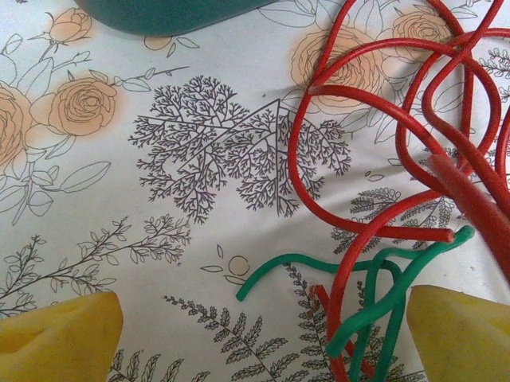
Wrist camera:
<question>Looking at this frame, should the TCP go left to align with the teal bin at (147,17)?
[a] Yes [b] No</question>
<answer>a</answer>
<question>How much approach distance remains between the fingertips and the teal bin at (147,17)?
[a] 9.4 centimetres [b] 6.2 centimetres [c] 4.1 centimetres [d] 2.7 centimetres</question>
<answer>b</answer>
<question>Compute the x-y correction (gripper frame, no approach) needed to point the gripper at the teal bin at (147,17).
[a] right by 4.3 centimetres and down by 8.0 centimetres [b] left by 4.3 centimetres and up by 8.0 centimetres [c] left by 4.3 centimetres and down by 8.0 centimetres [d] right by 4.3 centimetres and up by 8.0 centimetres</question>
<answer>b</answer>
